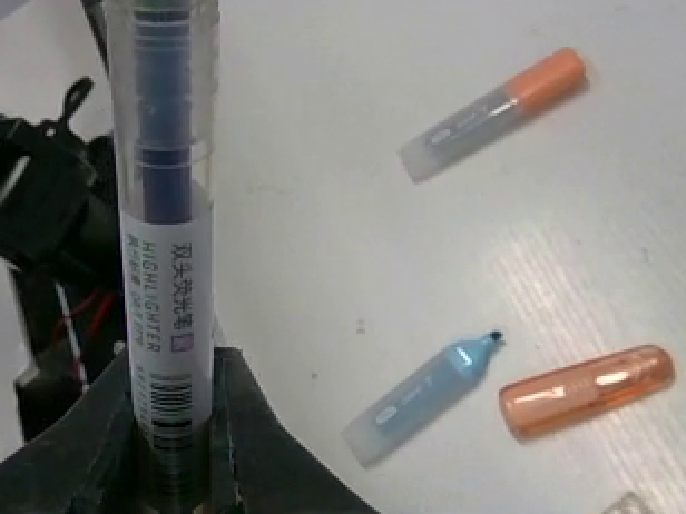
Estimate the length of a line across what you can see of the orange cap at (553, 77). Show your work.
Physical size ≈ 4.4 cm
Edge pixels: (514, 101), (581, 61)
Size in pixels = √((581 - 514)² + (101 - 61)²) = 78 px
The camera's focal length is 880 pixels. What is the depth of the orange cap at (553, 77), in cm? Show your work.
Distance = focal length × physical size / size in pixels = 880 × 4.4 / 78 = 49.6 cm
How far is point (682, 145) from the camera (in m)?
0.477
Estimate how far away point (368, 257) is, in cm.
53.7
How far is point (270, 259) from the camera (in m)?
0.570
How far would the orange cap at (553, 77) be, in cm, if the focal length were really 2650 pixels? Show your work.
Distance = focal length × physical size / size in pixels = 2650 × 4.4 / 78 = 149.5 cm
